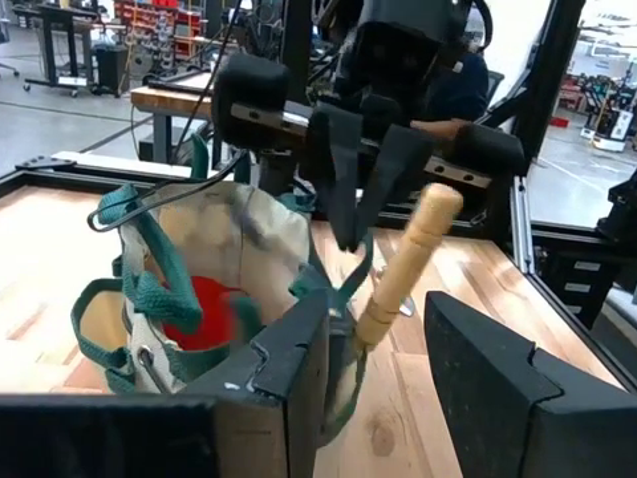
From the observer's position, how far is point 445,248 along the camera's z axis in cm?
64.1

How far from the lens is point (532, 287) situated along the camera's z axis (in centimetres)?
56.2

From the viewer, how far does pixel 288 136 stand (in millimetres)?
267

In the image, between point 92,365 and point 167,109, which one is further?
point 167,109

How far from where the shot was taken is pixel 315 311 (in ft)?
0.301

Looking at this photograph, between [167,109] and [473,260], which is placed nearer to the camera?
[473,260]

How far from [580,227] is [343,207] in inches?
27.19

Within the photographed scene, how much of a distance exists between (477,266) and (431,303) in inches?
21.34

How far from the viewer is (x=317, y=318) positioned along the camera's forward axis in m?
0.089

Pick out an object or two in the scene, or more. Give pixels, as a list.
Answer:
- red glove [211, 312]

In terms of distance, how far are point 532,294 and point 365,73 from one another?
1.382 ft

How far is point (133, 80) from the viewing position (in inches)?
192.62

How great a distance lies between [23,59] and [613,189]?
6143 millimetres

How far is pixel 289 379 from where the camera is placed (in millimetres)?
65

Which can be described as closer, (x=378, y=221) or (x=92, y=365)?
(x=92, y=365)

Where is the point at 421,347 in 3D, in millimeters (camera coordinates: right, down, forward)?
(101, 106, 417)

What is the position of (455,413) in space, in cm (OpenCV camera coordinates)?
(2.7, 3.5, 8.3)

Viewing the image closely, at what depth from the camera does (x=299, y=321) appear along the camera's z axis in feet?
0.281
